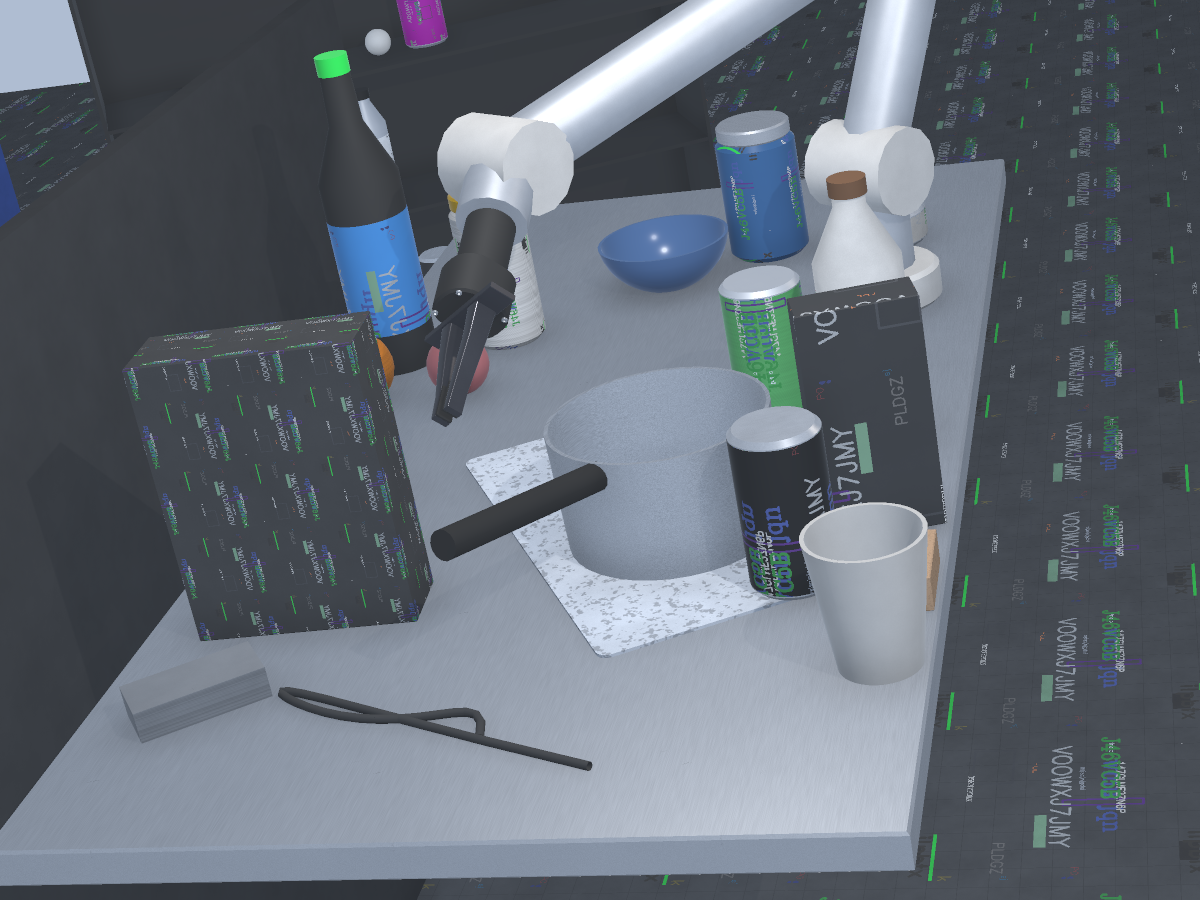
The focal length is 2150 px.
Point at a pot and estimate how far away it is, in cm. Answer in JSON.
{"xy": [636, 499], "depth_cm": 153.0}
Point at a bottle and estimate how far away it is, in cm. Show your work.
Position in the image: (370, 223)
Edge pixels: (328, 52), (404, 373)
Apparent span = √((404 − 328)² + (373 − 52)²) = 330 px
Physical span ≈ 30.6 cm
Depth = focal length × physical span / apparent span = 2150 × 30.6 / 330 = 199.4 cm
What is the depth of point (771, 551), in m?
1.479
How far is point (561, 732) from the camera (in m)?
1.396
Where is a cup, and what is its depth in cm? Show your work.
Position in the image: (871, 591)
Edge pixels: (863, 503), (863, 684)
Apparent span = 684 − 503 = 181 px
Physical span ≈ 11.7 cm
Depth = focal length × physical span / apparent span = 2150 × 11.7 / 181 = 139.0 cm
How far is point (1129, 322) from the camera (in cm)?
357.7
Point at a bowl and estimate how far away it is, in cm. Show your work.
Position in the image: (665, 244)
Edge pixels: (605, 264), (725, 244)
Apparent span = √((725 − 605)² + (264 − 244)²) = 122 px
Physical span ≈ 11.7 cm
Depth = focal length × physical span / apparent span = 2150 × 11.7 / 122 = 206.2 cm
